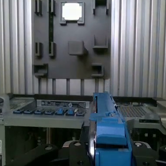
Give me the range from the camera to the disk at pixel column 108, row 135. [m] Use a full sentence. From the lens, the disk at pixel column 108, row 135 is about 0.101 m away.
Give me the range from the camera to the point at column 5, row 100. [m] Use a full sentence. From the lens, the point at column 5, row 100 is about 0.343 m away.
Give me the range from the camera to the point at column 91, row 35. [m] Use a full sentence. From the lens, the point at column 91, row 35 is about 0.445 m away.
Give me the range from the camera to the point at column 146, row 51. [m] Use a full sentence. From the lens, the point at column 146, row 51 is about 0.444 m away.
